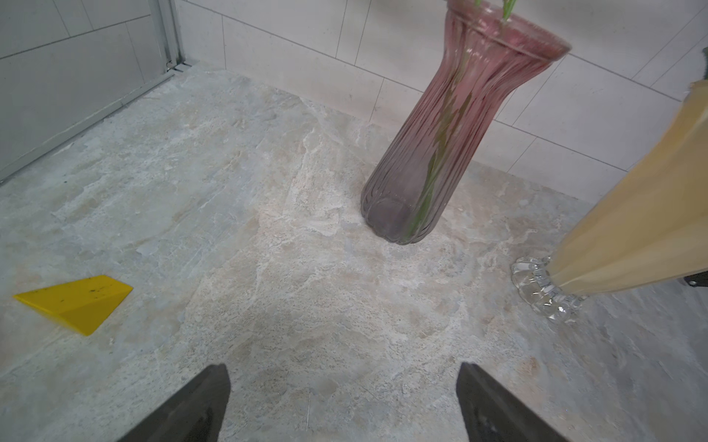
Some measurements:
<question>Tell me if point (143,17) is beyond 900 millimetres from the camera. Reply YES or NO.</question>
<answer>NO</answer>
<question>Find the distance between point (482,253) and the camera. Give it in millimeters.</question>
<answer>about 345 millimetres</answer>
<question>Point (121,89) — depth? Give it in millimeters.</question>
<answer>about 389 millimetres</answer>
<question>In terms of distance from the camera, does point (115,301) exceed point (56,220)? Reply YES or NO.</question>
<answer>NO</answer>
